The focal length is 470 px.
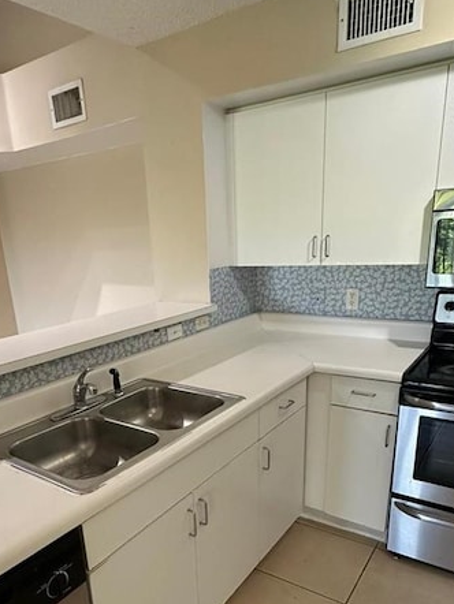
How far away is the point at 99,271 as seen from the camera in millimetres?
3683

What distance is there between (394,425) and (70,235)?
286 centimetres

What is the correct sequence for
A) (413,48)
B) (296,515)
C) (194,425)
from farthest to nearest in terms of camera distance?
(296,515) > (413,48) > (194,425)

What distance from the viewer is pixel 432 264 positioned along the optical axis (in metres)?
2.04

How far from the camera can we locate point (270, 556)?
2.10 metres

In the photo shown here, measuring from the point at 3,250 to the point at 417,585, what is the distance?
4156 millimetres

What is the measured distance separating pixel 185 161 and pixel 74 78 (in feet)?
2.93

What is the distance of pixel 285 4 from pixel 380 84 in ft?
1.60

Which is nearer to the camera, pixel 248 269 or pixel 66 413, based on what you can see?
pixel 66 413

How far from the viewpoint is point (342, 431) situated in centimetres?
220

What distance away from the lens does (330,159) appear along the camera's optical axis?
2.26 m

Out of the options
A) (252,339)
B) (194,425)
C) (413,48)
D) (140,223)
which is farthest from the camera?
(140,223)

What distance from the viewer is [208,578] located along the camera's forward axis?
5.19 feet

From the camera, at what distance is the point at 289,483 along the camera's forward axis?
2.16m

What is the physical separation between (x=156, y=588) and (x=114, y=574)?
239 mm

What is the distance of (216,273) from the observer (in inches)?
98.3

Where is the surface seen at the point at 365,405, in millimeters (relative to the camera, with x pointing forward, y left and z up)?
(2128, -624, -491)

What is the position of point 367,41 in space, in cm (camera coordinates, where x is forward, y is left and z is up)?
(199, -50, 91)

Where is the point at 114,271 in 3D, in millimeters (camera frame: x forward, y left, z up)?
(3607, 872, 193)

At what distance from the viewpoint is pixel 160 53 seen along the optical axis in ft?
8.00

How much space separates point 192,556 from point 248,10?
85.6 inches

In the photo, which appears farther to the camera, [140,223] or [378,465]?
[140,223]

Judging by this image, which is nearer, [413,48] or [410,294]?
[413,48]
